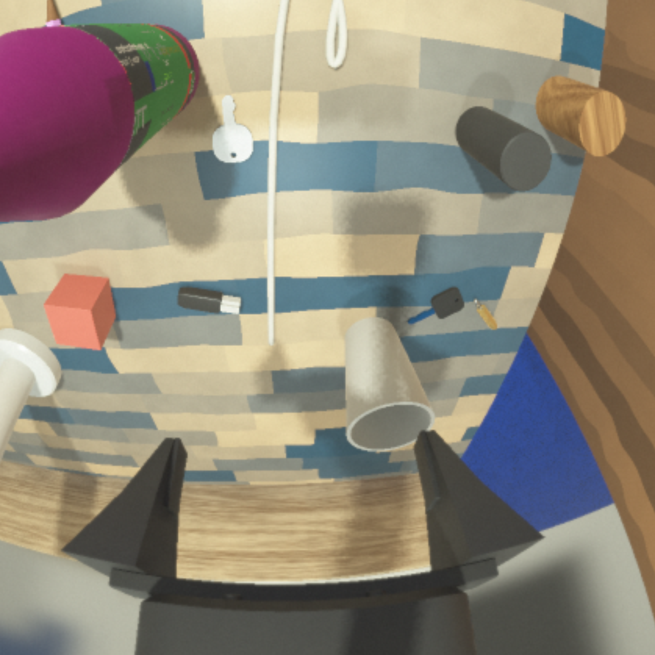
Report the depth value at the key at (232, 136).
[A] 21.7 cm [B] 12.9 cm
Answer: [A] 21.7 cm
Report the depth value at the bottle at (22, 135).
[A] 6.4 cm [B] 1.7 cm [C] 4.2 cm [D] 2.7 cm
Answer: [A] 6.4 cm
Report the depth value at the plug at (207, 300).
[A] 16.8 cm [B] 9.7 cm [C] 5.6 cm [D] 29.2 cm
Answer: [D] 29.2 cm
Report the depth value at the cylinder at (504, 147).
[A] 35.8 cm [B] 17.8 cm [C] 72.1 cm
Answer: [B] 17.8 cm
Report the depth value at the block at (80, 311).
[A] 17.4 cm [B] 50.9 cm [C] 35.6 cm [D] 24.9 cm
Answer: [D] 24.9 cm
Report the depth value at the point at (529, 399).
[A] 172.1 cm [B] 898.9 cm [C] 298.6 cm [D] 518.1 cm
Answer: [A] 172.1 cm
